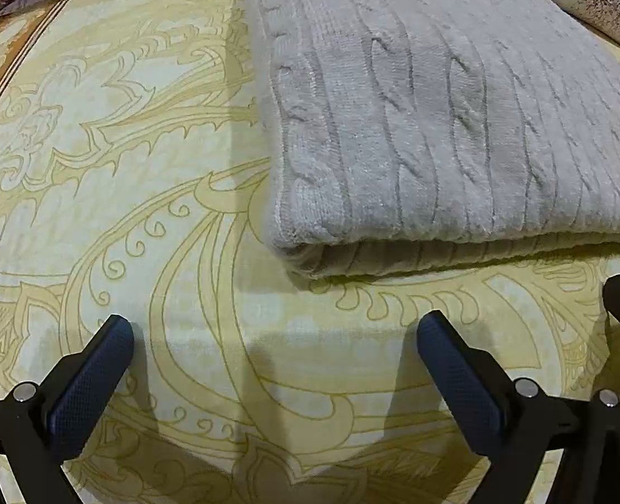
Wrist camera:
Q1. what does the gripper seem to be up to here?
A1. probably handling or folding laundry

Q2. between the yellow patterned bedspread at (111, 204) and the point at (119, 21) which is further from camera
Answer in a sentence.
A2. Given the yellow patterned bedspread at (111, 204) and the point at (119, 21), the farther one from the lens is the point at (119, 21).

Q3. Could you estimate how far the point at (566, 169) is from the camera? A rough figure will do. Answer in a sentence.
A3. The range from the camera to the point at (566, 169) is 92 millimetres.

Q4. distance camera the point at (200, 241)
A rough figure will do. Answer in a sentence.
A4. The point at (200, 241) is at a depth of 115 millimetres.

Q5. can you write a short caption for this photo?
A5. a robot gripper reaches toward a folded cable-knit item lying on patterned yellow fabric.

Q6. distance camera the point at (114, 237)
A rough figure will do. Answer in a sentence.
A6. The estimated depth of the point at (114, 237) from the camera is 112 millimetres.

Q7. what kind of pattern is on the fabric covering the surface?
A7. it has swirling paisley and floral shapes outlined in a darker yellow.

